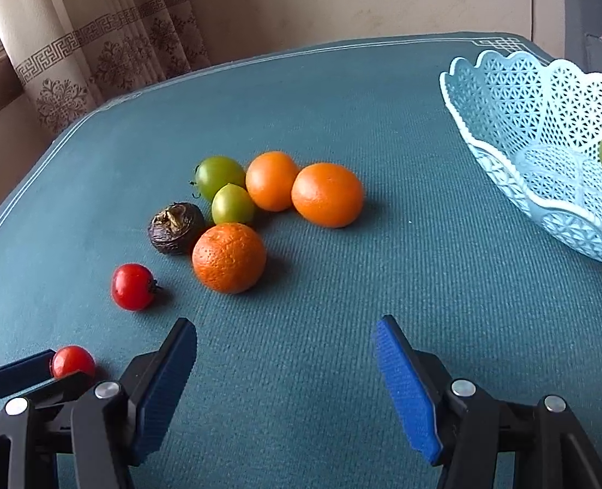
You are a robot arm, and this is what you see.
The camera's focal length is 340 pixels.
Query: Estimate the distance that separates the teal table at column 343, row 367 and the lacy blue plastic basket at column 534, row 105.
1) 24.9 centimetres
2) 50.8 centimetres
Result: 1) 24.9 centimetres
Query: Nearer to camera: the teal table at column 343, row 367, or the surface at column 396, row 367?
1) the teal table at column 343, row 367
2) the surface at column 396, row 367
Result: 2) the surface at column 396, row 367
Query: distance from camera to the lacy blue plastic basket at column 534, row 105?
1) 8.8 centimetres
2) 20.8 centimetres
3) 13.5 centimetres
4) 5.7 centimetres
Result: 2) 20.8 centimetres
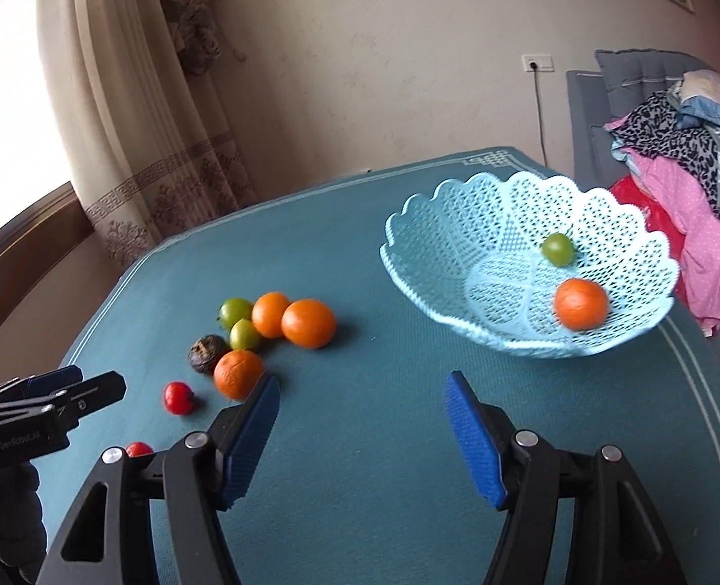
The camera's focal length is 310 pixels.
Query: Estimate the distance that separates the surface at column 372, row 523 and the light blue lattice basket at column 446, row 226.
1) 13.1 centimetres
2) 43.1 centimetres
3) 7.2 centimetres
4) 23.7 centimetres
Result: 4) 23.7 centimetres
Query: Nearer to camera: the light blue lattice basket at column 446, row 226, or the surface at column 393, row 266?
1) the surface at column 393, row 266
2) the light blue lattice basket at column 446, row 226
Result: 1) the surface at column 393, row 266
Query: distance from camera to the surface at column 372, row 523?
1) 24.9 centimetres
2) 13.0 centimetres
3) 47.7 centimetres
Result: 2) 13.0 centimetres
